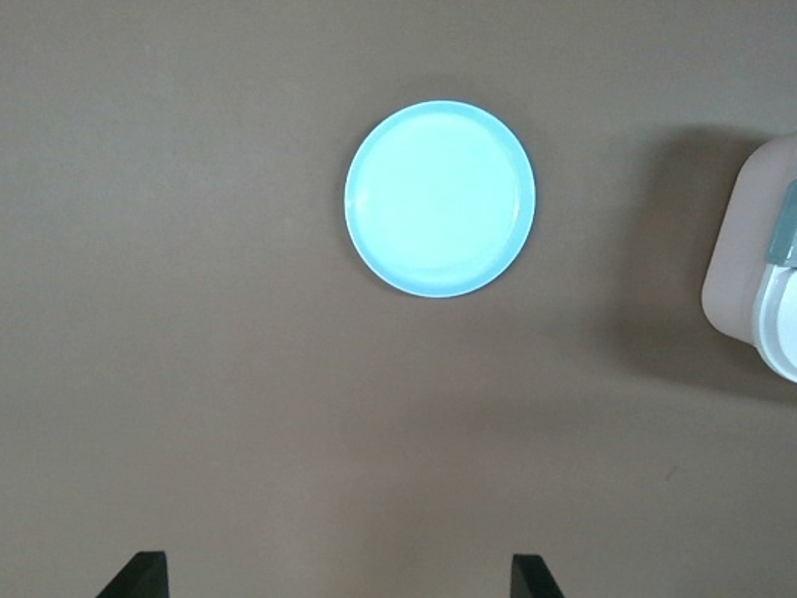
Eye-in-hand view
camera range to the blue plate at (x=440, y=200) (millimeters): 580
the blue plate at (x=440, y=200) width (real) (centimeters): 18.6
